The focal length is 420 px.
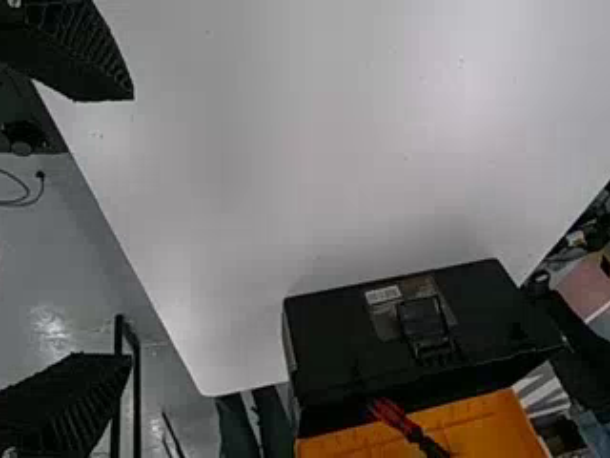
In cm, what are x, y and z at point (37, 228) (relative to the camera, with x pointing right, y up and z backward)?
(-89.2, 0.3, -133.6)

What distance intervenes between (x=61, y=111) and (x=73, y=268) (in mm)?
1455

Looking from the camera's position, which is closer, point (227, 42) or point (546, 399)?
point (227, 42)

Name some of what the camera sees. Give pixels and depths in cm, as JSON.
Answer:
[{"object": "toolbox", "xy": [344, 329], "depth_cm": 53.4}]

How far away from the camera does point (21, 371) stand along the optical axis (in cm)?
203.6

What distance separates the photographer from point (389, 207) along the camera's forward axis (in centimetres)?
46.8

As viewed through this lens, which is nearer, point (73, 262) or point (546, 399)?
point (73, 262)

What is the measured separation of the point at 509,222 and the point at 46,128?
2.501 feet

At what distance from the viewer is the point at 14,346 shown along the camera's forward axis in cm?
184.1

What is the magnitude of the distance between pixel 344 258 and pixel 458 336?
176 millimetres

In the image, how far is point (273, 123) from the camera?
1.115 ft

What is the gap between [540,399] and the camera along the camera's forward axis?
6.693 meters

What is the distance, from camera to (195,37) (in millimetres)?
270

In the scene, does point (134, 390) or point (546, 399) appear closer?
point (134, 390)

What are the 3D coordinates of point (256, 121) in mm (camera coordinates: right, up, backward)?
(-40, 88, -334)

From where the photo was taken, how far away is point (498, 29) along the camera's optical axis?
32.4 cm

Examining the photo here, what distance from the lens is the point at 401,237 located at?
0.523 m

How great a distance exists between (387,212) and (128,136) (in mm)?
287
